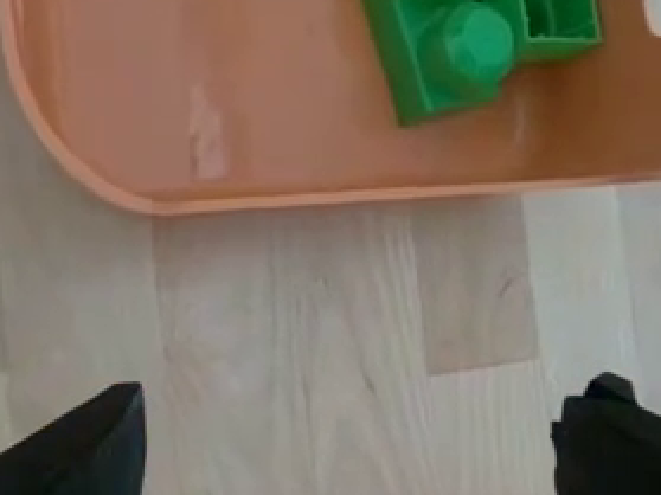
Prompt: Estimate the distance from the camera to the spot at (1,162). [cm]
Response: 22.1

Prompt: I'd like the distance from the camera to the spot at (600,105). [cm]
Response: 26.5

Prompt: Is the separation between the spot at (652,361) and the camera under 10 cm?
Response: No.

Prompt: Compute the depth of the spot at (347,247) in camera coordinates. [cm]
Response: 26.4

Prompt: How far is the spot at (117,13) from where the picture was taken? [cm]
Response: 24.0

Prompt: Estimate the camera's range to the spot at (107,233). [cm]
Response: 23.2

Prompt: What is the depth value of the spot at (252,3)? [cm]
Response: 25.8

